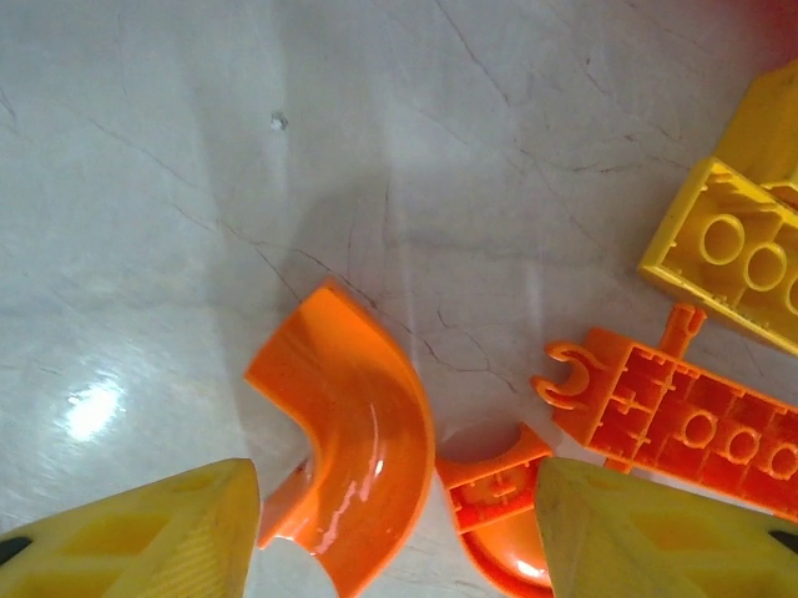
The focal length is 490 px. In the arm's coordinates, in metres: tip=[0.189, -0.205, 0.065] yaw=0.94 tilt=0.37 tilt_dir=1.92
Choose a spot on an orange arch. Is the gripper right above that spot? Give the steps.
Orange arch: pixel (362, 436)
Where the gripper would land: (365, 415)
Error right in the picture ≈ -0.002 m
Error up in the picture ≈ -0.006 m
Picture right, in the arm's axes = (cos(yaw), sin(yaw)) = (cos(0.94), sin(0.94)) = (0.590, 0.808)
Picture up, in the arm's axes = (-sin(yaw), cos(yaw)) = (-0.808, 0.590)
Move = error right · picture right + error up · picture up = -0.002 · (0.590, 0.808) + (-0.006) · (-0.808, 0.590) = (0.004, -0.005) m
Goal = tip + move = (0.189, -0.205) + (0.004, -0.005) = (0.193, -0.210) m
Length of the move = √(0.004² + (-0.005)²) = 0.006 m
Lined up (within 0.02 m)? 0.006 < 0.02, so yes
